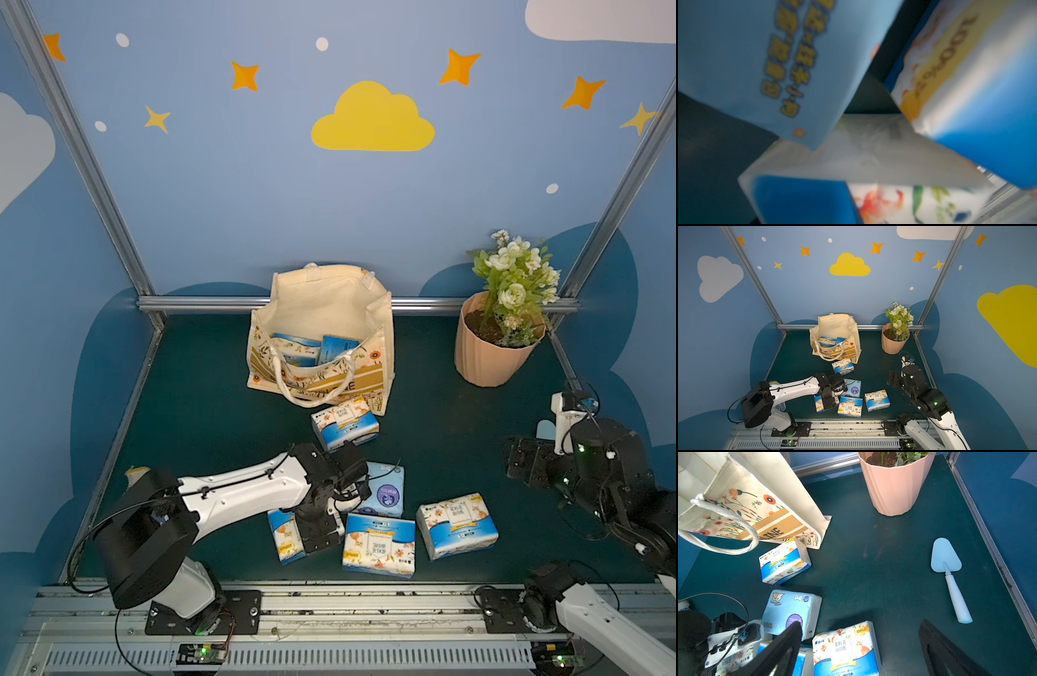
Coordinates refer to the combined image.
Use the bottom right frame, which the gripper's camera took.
* **depth reading for the canvas bag seen at (760, 496):** 29.5 centimeters
* **left-right and up-down from the gripper's centerline to the canvas bag seen at (760, 496):** Left: 23.3 centimeters, up: 7.6 centimeters
